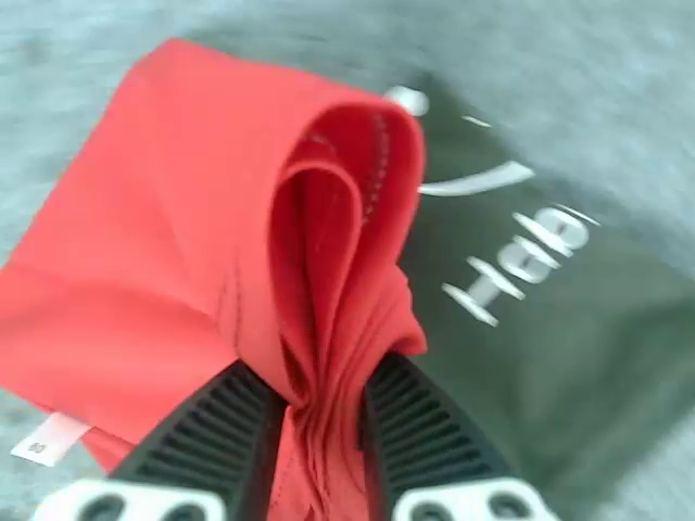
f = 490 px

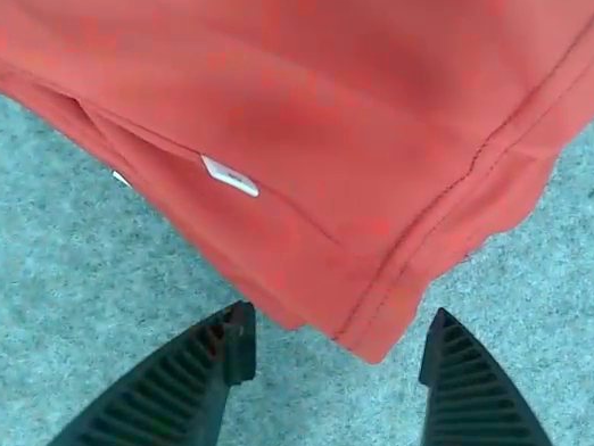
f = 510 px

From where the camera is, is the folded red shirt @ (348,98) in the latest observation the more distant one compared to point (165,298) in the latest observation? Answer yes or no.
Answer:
no
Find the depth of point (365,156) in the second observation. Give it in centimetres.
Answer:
16.7 cm
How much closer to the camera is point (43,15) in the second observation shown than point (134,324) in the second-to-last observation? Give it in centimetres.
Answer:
4.9 cm
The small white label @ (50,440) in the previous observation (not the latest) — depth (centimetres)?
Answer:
19.8 cm
